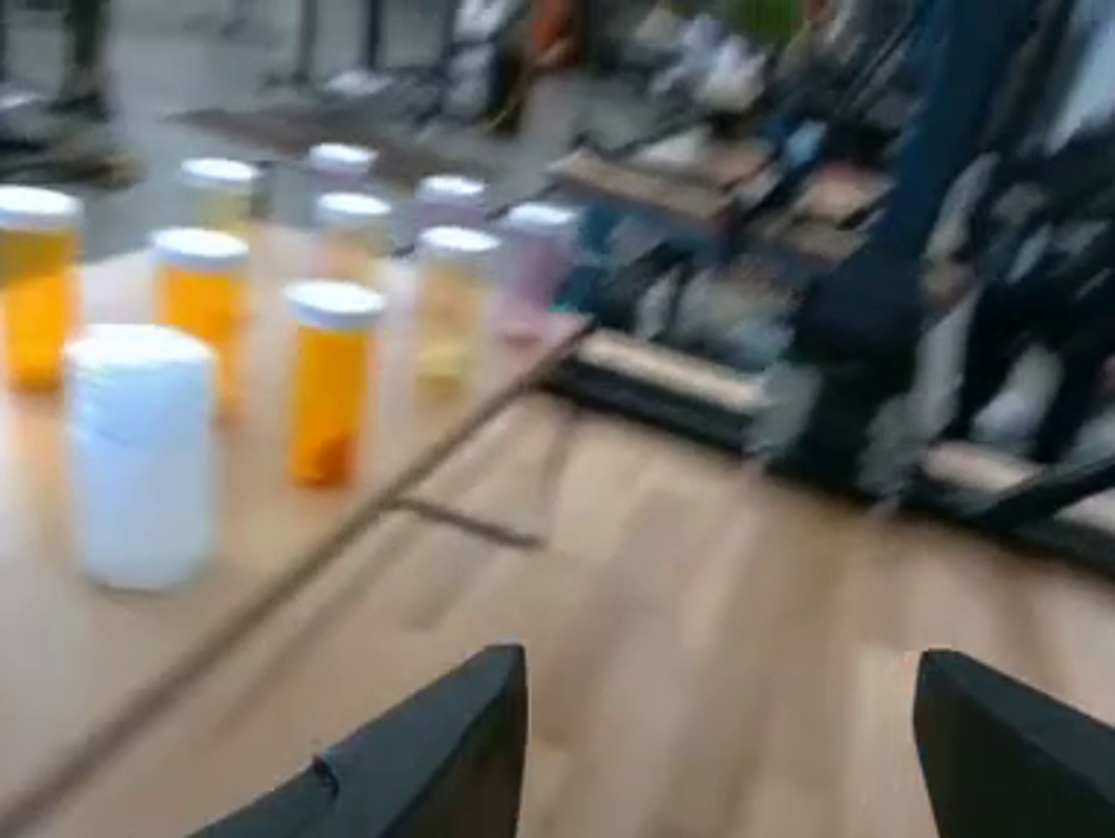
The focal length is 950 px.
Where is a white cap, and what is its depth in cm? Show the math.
Pixel: (334, 305)
Opposite edges: (290, 305), (383, 305)
Span in pixels = 383 − 290 = 93 px
Physical span ≈ 2.6 cm
Depth = focal length × physical span ÷ span in pixels = 950 × 2.6 ÷ 93 = 26.6 cm
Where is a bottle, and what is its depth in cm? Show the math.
Pixel: (144, 454)
Opposite edges: (143, 325), (143, 588)
Span in pixels = 588 − 325 = 263 px
Physical span ≈ 6.6 cm
Depth = focal length × physical span ÷ span in pixels = 950 × 6.6 ÷ 263 = 23.8 cm
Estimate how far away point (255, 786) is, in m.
0.381
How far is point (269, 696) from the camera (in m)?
0.424
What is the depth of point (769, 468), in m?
0.745
